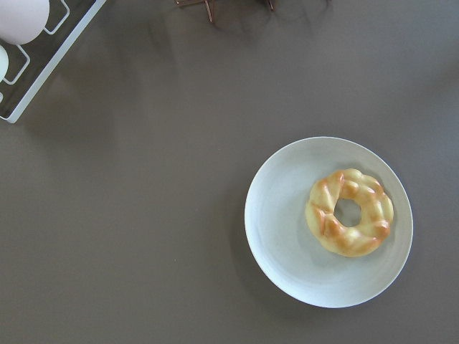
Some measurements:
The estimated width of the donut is 0.105m.
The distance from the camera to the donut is 0.387m.
